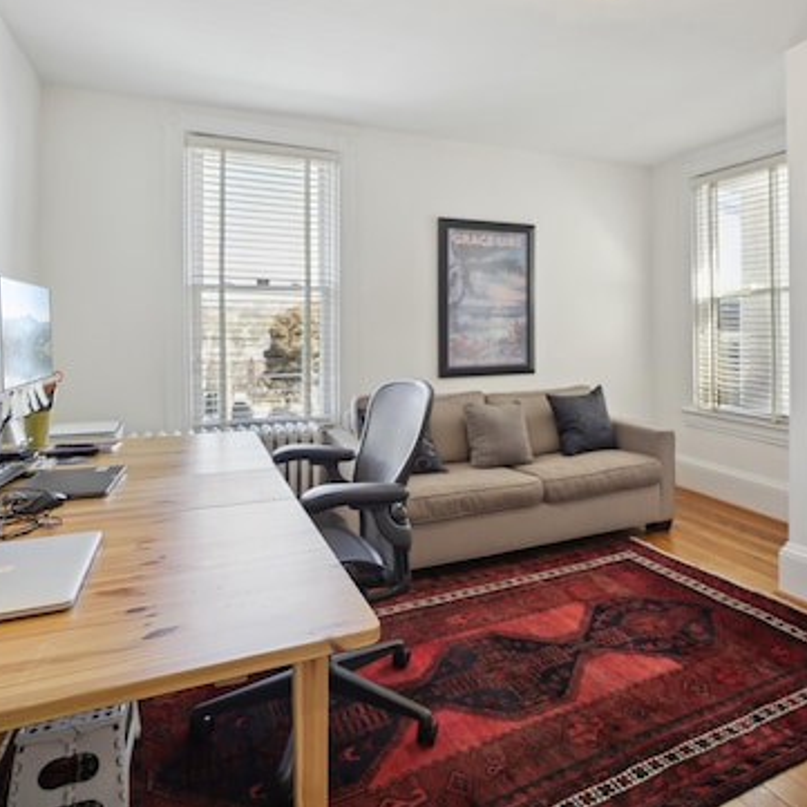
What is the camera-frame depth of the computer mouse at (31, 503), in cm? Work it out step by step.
Opposite edges: (5, 500), (65, 500)
Physical size across the line of sight ≈ 14.6 cm
Apparent size = 65 − 5 = 60 px
Focal length ≈ 590 px
Distance = focal length × physical size / apparent size = 590 × 14.6 / 60 = 143.6 cm
